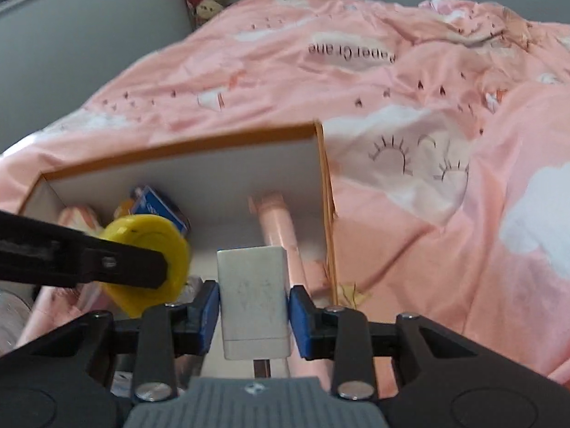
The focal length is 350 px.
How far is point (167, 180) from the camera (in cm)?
32.1
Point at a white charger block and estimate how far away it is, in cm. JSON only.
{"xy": [252, 277], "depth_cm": 14.5}
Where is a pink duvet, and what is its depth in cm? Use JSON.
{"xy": [477, 129], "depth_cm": 38.1}
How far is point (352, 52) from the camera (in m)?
0.598
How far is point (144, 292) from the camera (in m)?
0.162
